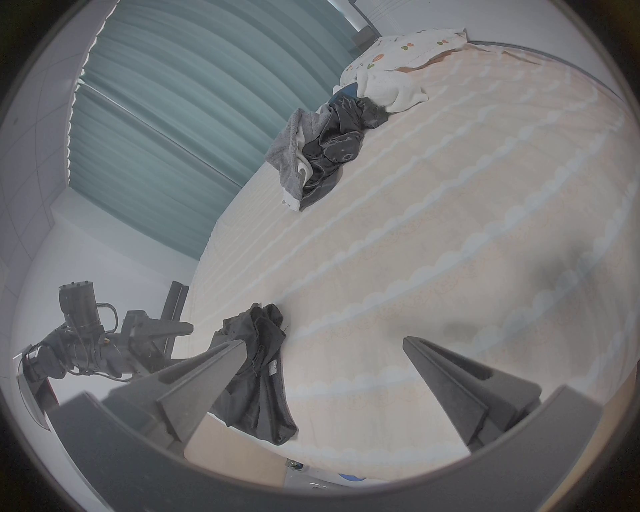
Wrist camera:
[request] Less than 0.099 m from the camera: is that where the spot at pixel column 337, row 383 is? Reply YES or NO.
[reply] NO
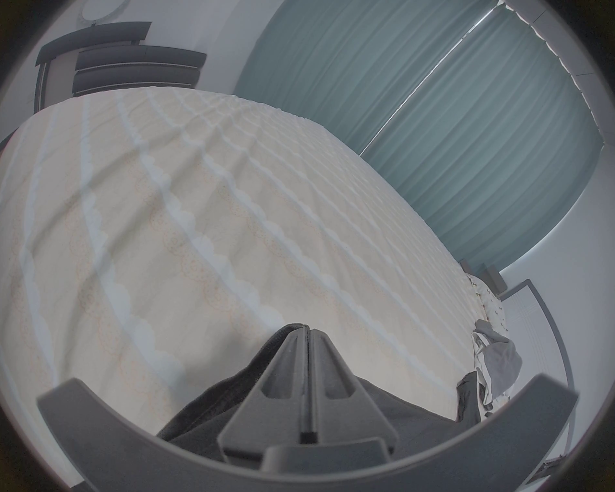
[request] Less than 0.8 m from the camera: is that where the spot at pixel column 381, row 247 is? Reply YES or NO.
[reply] YES
